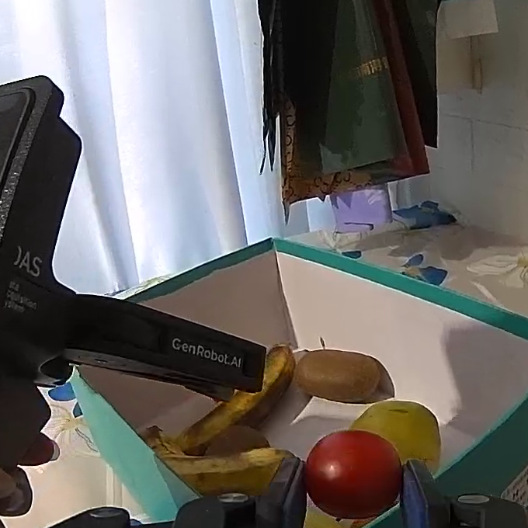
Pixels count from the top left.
Operator: If the camera moved only as far as the red tomato @ <353, 475> is away, would it still fall short of the kiwi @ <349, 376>?
(1) no (2) yes
Robot: (2) yes
Operator: In a re-render with exponential distance fog, which would show weaker contrast, the red tomato @ <353, 475> or the kiwi?
(1) the red tomato (2) the kiwi
Robot: (2) the kiwi
